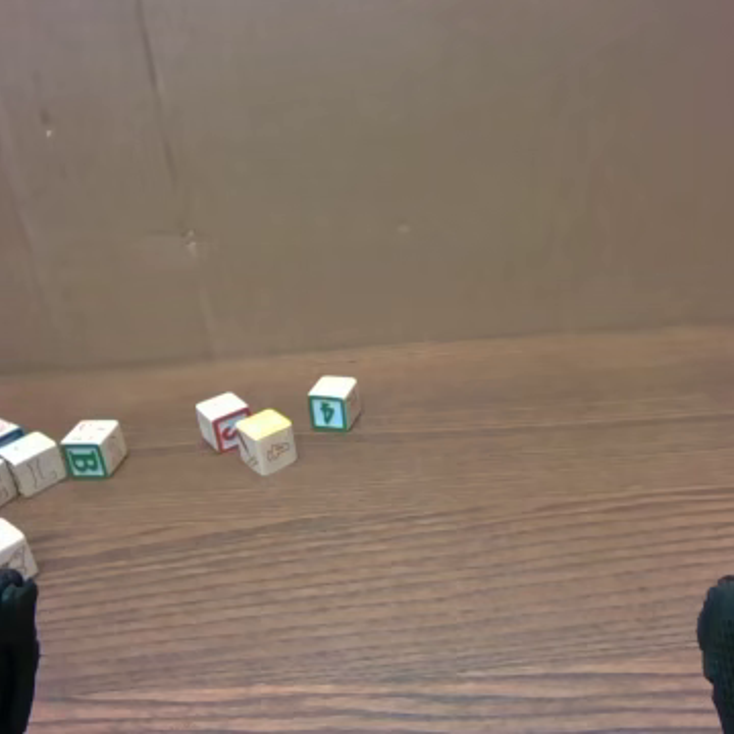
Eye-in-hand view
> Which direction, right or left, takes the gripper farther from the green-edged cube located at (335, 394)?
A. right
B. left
A
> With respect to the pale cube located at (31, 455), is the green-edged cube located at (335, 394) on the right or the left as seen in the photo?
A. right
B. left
A
